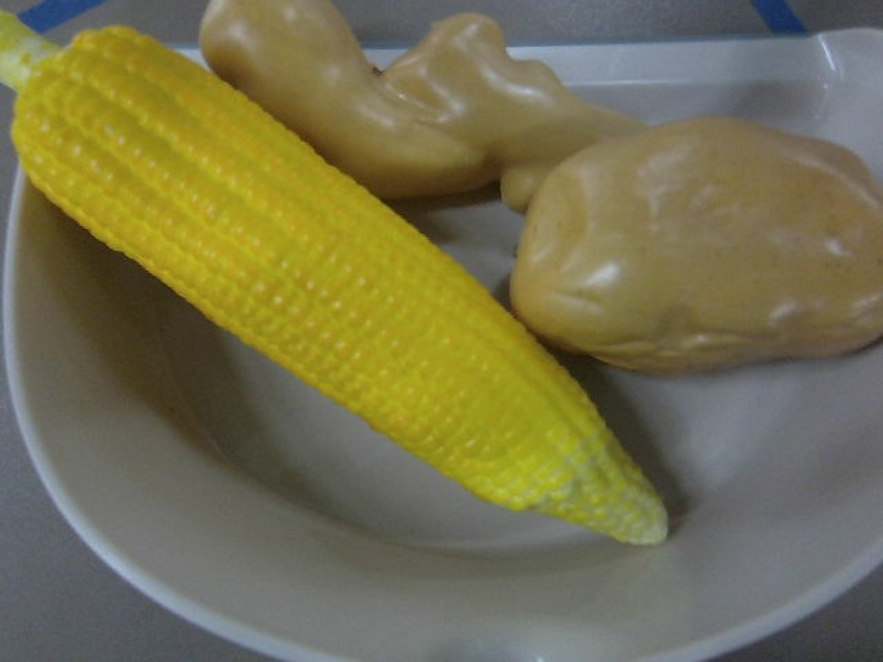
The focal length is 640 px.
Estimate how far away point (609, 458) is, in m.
0.137
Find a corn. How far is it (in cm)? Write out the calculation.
Pixel: (155, 155)
Edges: (273, 359), (383, 205)
Span in pixels = √((383 − 273)² + (359 − 205)²) = 189 px
Physical span ≈ 4.0 cm
Distance = focal length × physical span / span in pixels = 640 × 4.0 / 189 = 13.5 cm
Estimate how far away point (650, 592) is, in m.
0.121
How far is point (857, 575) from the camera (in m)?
0.104
